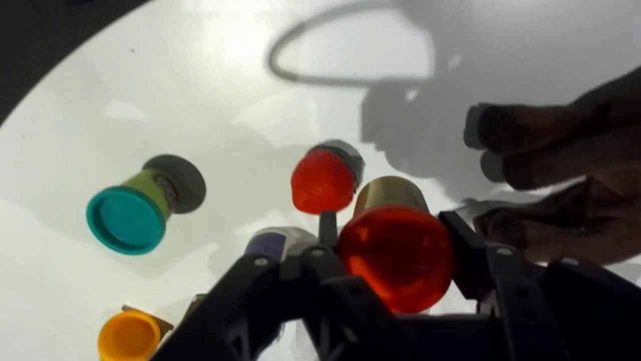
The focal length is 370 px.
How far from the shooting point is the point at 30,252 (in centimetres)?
33.3

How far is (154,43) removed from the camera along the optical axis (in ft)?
0.81

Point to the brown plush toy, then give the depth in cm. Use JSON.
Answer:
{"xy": [585, 161], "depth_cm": 21.9}

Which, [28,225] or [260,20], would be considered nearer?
[260,20]

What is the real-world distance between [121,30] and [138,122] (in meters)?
0.06

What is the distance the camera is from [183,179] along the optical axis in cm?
29.2

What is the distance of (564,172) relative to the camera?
0.750 feet

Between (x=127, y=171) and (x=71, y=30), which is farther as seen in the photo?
(x=127, y=171)

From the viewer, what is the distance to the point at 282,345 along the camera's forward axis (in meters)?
0.37

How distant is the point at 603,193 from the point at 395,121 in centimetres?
13.9

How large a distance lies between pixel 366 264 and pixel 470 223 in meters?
0.18

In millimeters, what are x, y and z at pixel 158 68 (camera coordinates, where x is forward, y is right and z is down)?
(254, -113, -79)

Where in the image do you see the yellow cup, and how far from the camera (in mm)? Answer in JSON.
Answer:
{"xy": [128, 337], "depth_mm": 336}

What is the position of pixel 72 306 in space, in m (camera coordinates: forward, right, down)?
(0.359, -0.245, 0.120)

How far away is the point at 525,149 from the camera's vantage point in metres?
0.24

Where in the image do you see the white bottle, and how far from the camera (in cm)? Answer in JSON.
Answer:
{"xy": [274, 244], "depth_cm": 28.1}

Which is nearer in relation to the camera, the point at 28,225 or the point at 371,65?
the point at 371,65

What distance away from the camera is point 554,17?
22.7 cm

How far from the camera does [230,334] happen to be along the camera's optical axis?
8.8cm

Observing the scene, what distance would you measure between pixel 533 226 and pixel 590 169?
4.7cm
